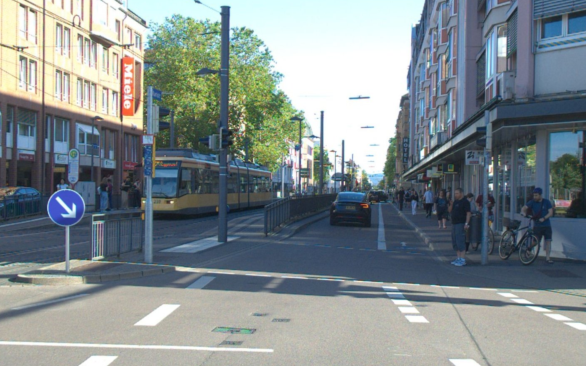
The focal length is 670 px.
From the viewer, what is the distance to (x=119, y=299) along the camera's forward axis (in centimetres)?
967

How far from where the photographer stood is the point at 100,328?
25.0 ft

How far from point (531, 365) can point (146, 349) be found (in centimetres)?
370

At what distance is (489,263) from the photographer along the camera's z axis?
50.5 feet

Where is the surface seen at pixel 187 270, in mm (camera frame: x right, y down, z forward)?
(-2003, 1571, 12810)

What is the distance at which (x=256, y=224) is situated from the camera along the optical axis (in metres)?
25.5

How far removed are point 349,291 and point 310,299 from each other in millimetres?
1132

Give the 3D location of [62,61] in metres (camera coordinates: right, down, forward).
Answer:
(-17.06, -8.59, 50.80)

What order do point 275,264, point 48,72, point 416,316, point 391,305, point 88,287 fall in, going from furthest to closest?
point 48,72 → point 275,264 → point 88,287 → point 391,305 → point 416,316

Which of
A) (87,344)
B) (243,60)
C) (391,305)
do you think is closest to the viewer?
(87,344)

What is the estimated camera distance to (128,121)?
64.0 meters

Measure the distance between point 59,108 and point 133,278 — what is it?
41.7 meters

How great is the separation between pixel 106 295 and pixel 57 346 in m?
3.39

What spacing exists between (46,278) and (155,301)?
2.46 m

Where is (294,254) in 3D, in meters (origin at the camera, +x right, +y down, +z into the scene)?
(0.04, 1.67, 16.42)

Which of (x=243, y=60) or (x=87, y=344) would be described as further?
(x=243, y=60)

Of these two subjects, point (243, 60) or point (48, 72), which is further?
point (243, 60)

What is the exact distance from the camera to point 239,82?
74.8m

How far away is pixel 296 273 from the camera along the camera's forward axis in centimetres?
1299

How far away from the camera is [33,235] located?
2137cm

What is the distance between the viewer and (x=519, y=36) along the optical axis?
664 inches

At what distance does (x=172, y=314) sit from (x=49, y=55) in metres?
44.5

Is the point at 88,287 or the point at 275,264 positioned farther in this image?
the point at 275,264
